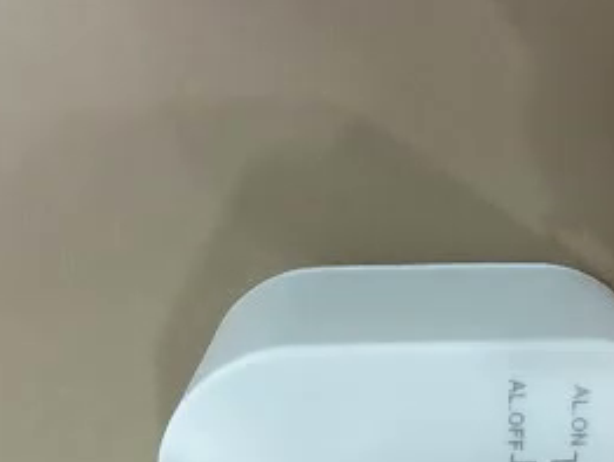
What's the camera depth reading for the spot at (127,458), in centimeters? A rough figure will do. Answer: approx. 15 cm
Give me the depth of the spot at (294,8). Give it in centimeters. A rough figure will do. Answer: approx. 14 cm
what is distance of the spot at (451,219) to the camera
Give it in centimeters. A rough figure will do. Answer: approx. 14 cm
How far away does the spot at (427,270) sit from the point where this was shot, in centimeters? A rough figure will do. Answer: approx. 12 cm
